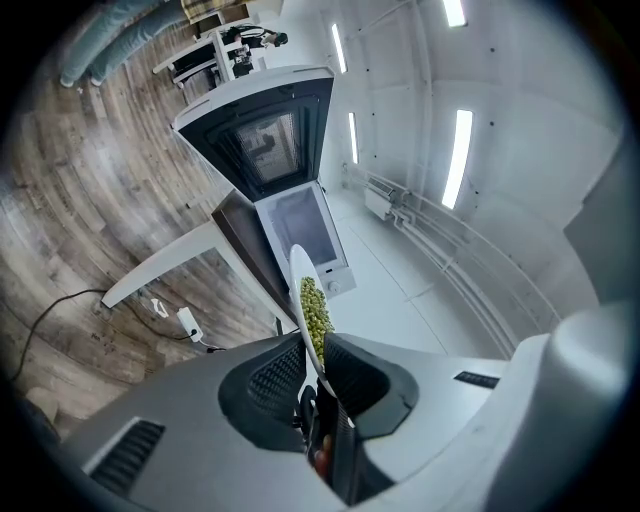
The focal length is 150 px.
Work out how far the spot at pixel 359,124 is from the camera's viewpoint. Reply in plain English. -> 312.1 cm, roughly.
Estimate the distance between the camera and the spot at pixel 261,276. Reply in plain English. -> The camera is 38.7 cm from the spot at pixel 261,276.
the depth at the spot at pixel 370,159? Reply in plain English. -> Depth: 361.7 cm.
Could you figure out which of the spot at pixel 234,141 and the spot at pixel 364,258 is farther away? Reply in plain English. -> The spot at pixel 364,258, I'd say.
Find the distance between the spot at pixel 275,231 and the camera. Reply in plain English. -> I'd estimate 51.8 cm.
